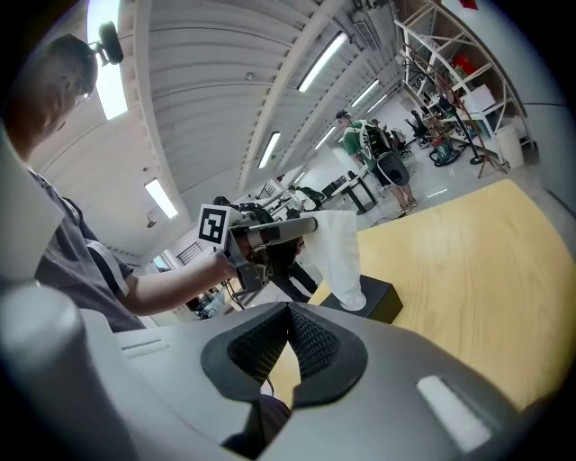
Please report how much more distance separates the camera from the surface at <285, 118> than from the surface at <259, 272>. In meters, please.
About 2.41 meters.

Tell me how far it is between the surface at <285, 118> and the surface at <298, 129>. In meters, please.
About 0.94 meters.

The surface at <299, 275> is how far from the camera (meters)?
About 1.48 meters.

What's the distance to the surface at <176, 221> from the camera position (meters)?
About 2.87 meters.

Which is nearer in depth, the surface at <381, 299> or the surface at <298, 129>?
The surface at <381, 299>.

